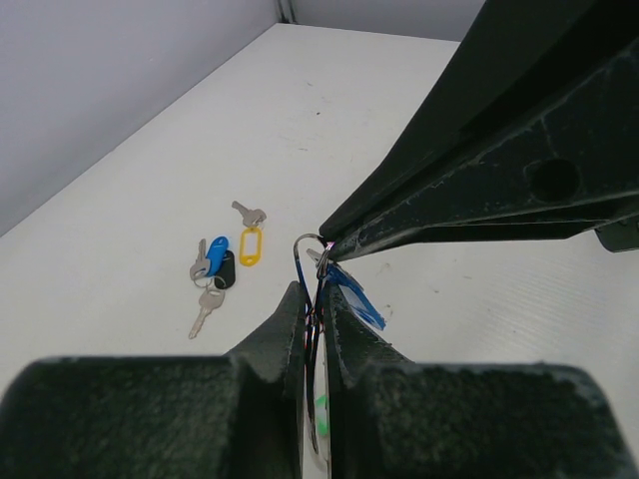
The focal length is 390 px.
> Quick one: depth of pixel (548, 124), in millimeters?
68 millimeters
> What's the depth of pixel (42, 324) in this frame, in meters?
0.400 meters
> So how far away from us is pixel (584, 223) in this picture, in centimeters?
11.5 centimeters
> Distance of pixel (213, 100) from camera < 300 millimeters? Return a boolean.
false
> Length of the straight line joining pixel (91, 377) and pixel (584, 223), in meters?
0.129 meters
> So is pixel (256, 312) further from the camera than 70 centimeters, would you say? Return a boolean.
false
